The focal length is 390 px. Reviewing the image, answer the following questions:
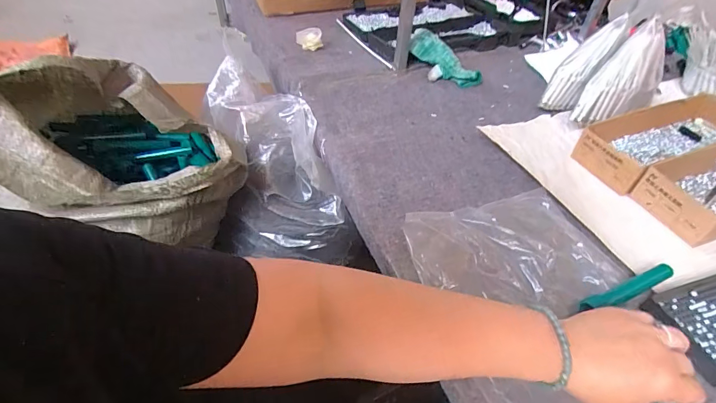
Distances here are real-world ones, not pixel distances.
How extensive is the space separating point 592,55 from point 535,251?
413 mm

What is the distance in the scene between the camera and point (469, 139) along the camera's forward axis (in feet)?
2.137

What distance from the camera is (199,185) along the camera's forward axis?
48.8cm

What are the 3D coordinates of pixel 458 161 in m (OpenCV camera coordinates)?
(0.155, -0.061, 0.605)

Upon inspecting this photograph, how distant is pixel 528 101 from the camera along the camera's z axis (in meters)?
0.740

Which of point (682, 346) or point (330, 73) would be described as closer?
point (682, 346)

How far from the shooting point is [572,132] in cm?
66.3

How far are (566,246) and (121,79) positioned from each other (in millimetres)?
720

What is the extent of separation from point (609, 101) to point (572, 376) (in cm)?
52.9

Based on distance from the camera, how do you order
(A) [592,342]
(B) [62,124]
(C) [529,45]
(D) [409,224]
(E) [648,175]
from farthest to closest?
(C) [529,45] → (B) [62,124] → (E) [648,175] → (D) [409,224] → (A) [592,342]

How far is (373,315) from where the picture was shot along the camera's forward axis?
283 mm

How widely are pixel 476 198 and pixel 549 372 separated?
287 mm

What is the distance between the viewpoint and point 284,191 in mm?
686

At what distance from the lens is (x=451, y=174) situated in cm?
58.1

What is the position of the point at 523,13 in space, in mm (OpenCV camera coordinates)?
(427, -485, 1014)

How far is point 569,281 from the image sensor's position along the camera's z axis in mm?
438

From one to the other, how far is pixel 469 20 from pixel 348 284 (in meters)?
0.934

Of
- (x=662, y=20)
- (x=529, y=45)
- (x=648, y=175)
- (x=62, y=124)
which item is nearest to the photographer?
(x=648, y=175)

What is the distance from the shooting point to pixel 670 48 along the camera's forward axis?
89.9cm

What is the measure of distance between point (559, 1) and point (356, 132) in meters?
0.802

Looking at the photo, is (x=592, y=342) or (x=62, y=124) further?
(x=62, y=124)

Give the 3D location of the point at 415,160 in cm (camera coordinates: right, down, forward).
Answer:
(8.9, -6.3, 60.4)

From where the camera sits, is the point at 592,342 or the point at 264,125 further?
the point at 264,125
